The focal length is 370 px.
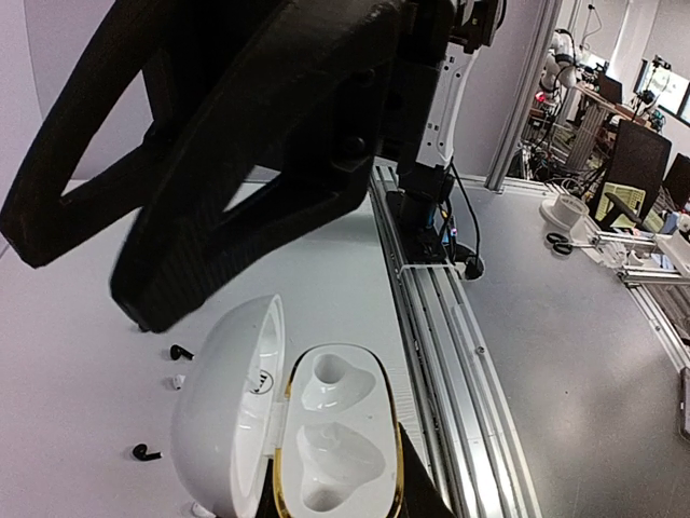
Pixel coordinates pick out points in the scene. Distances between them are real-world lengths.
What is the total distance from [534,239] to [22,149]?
1.097 m

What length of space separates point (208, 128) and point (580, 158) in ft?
10.902

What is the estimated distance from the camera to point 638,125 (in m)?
1.329

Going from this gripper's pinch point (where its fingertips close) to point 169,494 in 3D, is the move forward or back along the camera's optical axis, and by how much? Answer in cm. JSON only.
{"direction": "forward", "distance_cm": 19.6}

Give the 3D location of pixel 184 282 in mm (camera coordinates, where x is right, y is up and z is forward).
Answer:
(-27, -5, 61)

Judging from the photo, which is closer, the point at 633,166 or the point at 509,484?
the point at 509,484

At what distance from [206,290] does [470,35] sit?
1.475 feet

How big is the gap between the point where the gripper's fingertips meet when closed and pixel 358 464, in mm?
34

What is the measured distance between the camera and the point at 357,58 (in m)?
0.067

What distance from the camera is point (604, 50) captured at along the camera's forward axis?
278.0 cm

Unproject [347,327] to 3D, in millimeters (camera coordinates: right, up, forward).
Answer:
(18, -101, 488)

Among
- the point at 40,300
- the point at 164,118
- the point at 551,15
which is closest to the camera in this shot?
the point at 164,118

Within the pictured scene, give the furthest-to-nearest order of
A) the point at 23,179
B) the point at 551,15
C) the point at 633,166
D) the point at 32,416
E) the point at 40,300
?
the point at 633,166 > the point at 551,15 > the point at 40,300 > the point at 32,416 > the point at 23,179

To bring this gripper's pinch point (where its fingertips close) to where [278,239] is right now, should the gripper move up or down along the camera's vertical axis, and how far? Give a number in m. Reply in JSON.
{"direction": "up", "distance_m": 0.056}

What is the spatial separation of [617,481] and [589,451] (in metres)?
0.065

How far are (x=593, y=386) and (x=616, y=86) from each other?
2895 millimetres

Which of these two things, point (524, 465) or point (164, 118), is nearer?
point (164, 118)

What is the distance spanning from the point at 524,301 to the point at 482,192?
337 millimetres

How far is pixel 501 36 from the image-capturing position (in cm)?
59.6

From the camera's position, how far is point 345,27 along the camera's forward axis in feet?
0.205

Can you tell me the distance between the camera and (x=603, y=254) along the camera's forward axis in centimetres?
68.2

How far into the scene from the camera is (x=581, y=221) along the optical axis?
70.7 cm

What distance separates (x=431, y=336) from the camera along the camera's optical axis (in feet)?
1.577

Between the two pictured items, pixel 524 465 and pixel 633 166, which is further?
pixel 633 166

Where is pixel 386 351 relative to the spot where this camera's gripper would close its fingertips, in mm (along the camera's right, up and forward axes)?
(68, -76, 371)

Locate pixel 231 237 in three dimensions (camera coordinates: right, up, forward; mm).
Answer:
(-22, 3, 76)

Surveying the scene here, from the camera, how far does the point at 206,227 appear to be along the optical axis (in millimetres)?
60
